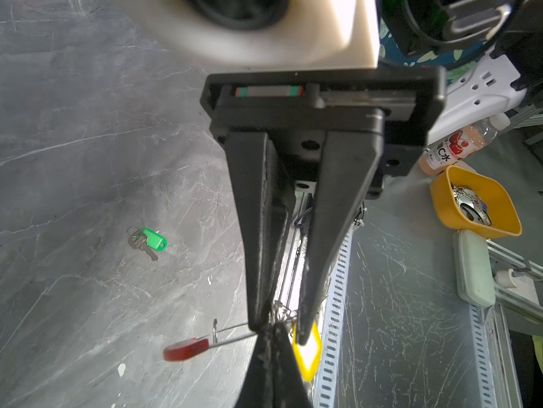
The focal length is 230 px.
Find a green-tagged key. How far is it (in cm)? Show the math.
Pixel: (151, 241)
Endpoints: (133, 233), (162, 251)
Apparent span = √((162 − 133)² + (251 − 233)²) = 34 px
Real span ≈ 5.2 cm
Depth = focal length × real span / apparent span = 230 × 5.2 / 34 = 35.2 cm
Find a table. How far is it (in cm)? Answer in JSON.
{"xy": [67, 141], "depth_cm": 37.7}
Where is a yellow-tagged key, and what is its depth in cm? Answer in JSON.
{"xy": [309, 353], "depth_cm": 19.8}
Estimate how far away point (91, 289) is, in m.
0.318
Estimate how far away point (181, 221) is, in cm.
39.4
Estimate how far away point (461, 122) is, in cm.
30.4
